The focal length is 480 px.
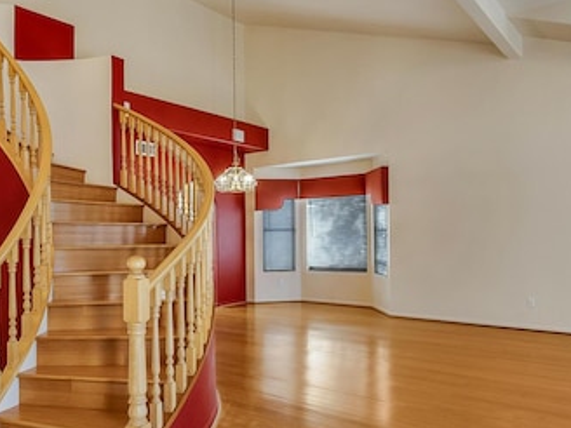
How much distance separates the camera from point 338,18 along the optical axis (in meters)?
7.16

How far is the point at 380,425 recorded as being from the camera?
3.04m

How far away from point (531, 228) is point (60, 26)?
21.3 ft

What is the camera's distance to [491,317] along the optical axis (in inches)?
255

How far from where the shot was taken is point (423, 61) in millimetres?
7137

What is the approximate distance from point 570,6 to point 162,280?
203 inches

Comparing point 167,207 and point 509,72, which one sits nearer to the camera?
point 167,207

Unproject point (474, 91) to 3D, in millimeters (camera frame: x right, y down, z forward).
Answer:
(2567, -1646, 6695)

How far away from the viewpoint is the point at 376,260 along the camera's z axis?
8.19 meters

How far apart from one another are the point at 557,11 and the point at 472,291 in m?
3.50

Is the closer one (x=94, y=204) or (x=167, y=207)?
(x=94, y=204)

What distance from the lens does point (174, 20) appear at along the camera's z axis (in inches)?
317

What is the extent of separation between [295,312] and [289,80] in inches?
159

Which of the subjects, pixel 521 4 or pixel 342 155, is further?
pixel 342 155

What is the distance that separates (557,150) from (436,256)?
2043 millimetres

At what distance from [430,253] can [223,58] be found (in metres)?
5.07

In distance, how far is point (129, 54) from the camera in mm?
7306

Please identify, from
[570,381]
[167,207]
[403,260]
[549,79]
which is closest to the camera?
[570,381]

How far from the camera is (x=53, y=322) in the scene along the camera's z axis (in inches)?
125

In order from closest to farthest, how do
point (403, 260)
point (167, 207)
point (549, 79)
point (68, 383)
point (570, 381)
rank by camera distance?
point (68, 383)
point (570, 381)
point (167, 207)
point (549, 79)
point (403, 260)

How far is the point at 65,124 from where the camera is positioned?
5.40m

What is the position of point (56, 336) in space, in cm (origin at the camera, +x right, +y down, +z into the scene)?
(-148, 80, 299)

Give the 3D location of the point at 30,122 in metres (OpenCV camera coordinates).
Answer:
(-2.29, -0.81, 4.28)
